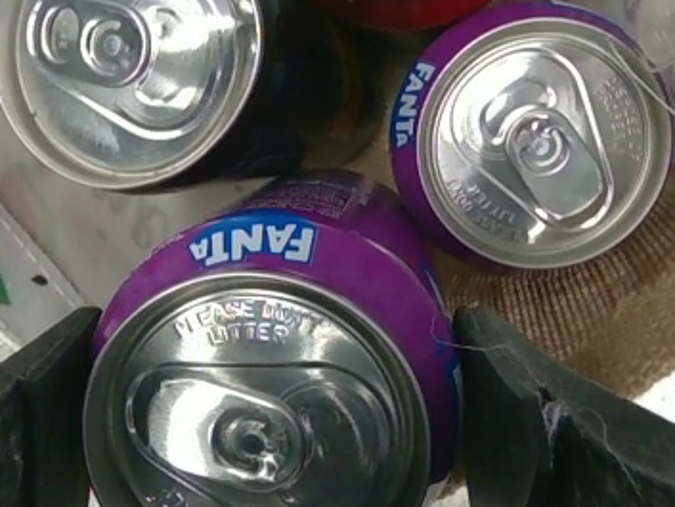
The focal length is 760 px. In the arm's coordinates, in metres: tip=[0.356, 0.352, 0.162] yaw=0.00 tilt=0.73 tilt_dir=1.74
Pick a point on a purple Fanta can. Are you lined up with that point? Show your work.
Purple Fanta can: pixel (272, 410)
Where the gripper would land if it went straight down: (282, 319)
Error right in the picture ~ 0.006 m
Error up in the picture ~ -0.002 m
Picture right, in the arm's axes = (cos(yaw), sin(yaw)) = (cos(0.00), sin(0.00)) = (1.000, 0.000)
Picture up, in the arm's axes = (-sin(yaw), cos(yaw)) = (0.000, 1.000)
Move = error right * picture right + error up * picture up = 0.006 * (1.000, 0.000) + (-0.002) * (0.000, 1.000) = (0.006, -0.002) m
Goal = tip + move = (0.356, 0.352) + (0.006, -0.002) = (0.362, 0.350) m
Length of the move = sqrt(0.006**2 + (-0.002)**2) = 0.006 m
Lined up (within 0.02 m)? 0.006 < 0.02, so yes
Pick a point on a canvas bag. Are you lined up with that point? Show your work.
Canvas bag: pixel (630, 314)
Where the gripper would land if it went straight down: (282, 319)
Error right in the picture ~ 0.066 m
Error up in the picture ~ 0.002 m
Picture right, in the arm's axes = (cos(yaw), sin(yaw)) = (cos(0.00), sin(0.00)) = (1.000, 0.000)
Picture up, in the arm's axes = (-sin(yaw), cos(yaw)) = (0.000, 1.000)
Move = error right * picture right + error up * picture up = 0.066 * (1.000, 0.000) + 0.002 * (0.000, 1.000) = (0.066, 0.002) m
Goal = tip + move = (0.356, 0.352) + (0.066, 0.002) = (0.422, 0.354) m
Length of the move = sqrt(0.066**2 + 0.002**2) = 0.066 m
Lined up (within 0.02 m)? 0.066 >= 0.02, so no
